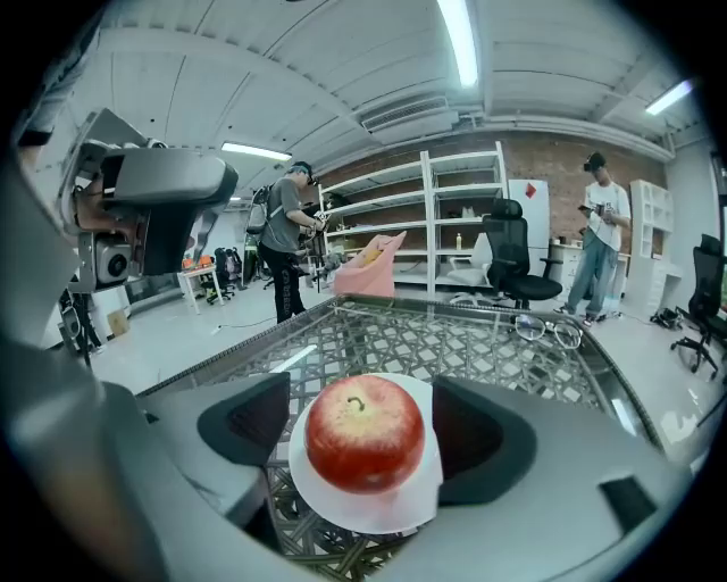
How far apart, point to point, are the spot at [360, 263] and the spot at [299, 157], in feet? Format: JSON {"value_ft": 8.8}
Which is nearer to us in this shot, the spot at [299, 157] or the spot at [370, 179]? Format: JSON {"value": "spot at [370, 179]"}
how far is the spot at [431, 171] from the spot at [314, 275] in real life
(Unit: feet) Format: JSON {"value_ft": 8.7}
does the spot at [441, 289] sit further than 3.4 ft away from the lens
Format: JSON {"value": true}
